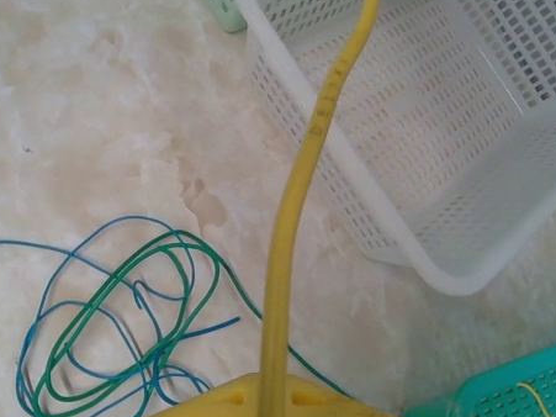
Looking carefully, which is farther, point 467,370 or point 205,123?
point 467,370

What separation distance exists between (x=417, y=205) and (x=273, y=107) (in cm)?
16.0

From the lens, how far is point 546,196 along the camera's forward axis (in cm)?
36.3

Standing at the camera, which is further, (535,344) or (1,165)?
(535,344)

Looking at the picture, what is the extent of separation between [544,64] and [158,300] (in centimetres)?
44.5

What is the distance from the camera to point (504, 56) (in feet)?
1.700

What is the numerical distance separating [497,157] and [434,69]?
4.25 inches

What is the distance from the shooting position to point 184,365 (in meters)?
0.325

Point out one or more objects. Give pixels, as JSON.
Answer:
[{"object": "yellow cable", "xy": [300, 185]}]

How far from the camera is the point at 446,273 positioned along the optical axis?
30.5cm

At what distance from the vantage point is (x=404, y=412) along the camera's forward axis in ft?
1.259

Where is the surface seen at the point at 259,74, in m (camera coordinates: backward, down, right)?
(-0.364, -0.100, -0.014)

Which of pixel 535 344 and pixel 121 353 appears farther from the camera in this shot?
pixel 535 344

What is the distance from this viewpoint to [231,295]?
0.352 meters

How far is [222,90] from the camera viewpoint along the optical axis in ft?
1.297

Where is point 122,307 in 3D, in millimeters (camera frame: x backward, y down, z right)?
(-319, 66, -103)

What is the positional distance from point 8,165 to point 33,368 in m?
0.131

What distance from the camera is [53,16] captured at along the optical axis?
35.3cm
